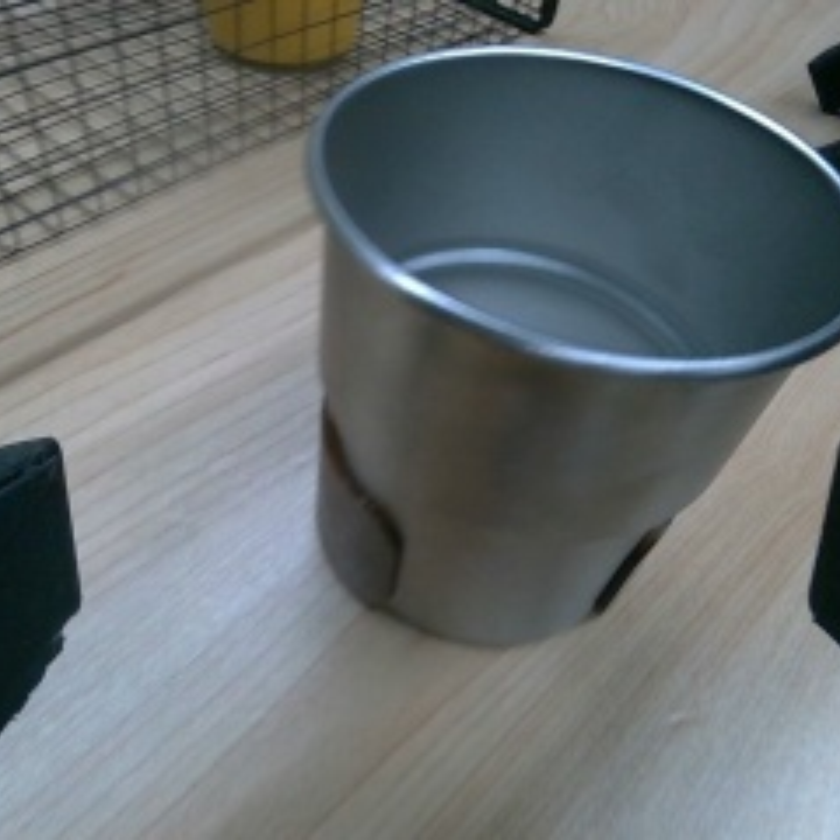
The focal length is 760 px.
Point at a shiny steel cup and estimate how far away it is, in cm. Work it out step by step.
Location: (600, 246)
Opposite edges: (590, 57), (606, 599)
Size in pixels = √((606 − 590)² + (599 − 57)²) = 542 px
Physical size ≈ 9.7 cm
Distance from the camera = focal length × physical size / size in pixels = 760 × 9.7 / 542 = 13.6 cm
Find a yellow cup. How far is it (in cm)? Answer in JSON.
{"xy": [313, 43], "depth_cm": 28.4}
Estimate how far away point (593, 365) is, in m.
0.082
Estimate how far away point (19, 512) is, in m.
0.074
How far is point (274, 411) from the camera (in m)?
0.184
